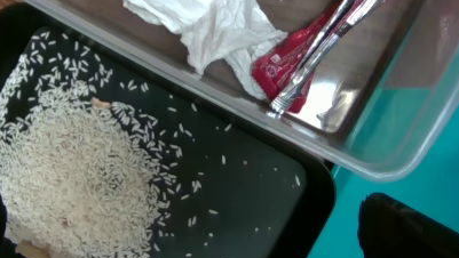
Aligning the TCP with the black tray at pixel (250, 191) requires a shift to the right.
